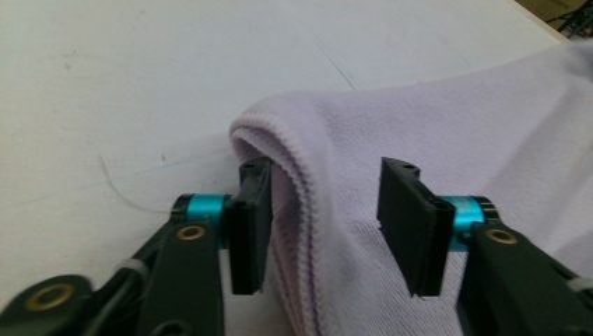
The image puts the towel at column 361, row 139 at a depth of 16.9 cm.
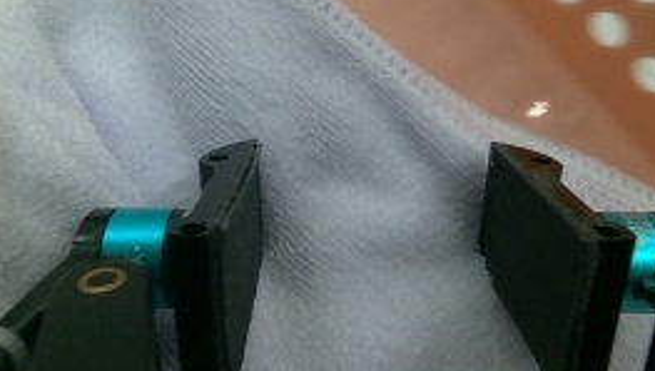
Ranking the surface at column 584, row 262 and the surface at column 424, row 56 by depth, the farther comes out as the surface at column 424, row 56.
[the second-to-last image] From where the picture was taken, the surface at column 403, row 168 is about 9.7 cm away.
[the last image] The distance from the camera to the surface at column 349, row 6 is 15.1 cm.
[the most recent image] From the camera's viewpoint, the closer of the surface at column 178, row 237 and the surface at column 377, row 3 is the surface at column 178, row 237.
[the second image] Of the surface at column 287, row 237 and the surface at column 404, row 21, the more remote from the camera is the surface at column 404, row 21.
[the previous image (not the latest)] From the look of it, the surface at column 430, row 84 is 21.2 cm from the camera.
